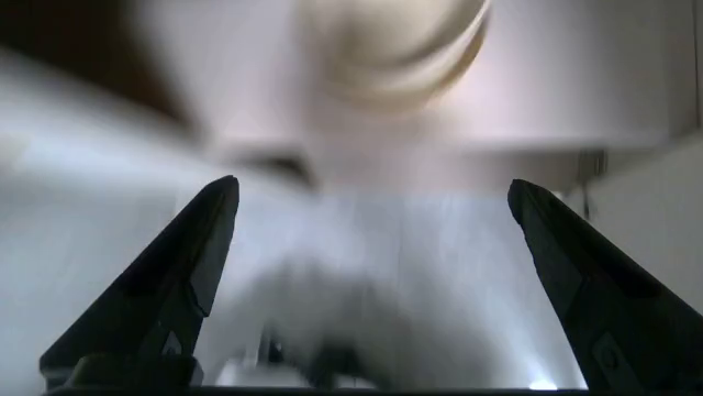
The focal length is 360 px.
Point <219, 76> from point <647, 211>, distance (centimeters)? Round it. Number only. 41
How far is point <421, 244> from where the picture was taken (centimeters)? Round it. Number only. 71
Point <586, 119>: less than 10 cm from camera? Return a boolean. False
